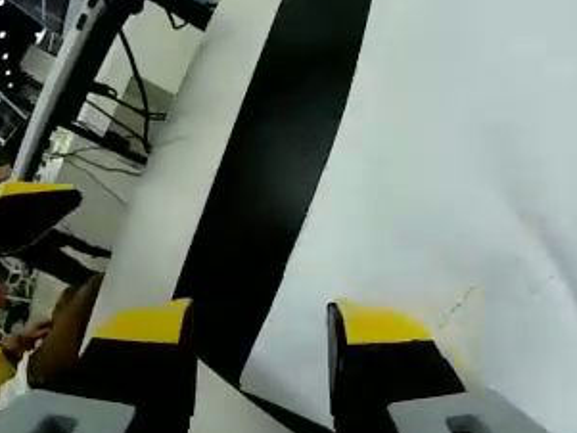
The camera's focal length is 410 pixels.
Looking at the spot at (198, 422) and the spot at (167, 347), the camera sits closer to the spot at (167, 347).
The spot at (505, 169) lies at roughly 4 inches from the camera.
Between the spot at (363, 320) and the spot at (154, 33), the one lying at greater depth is the spot at (154, 33).
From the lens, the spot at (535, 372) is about 3 inches away.
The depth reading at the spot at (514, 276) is 4 inches.
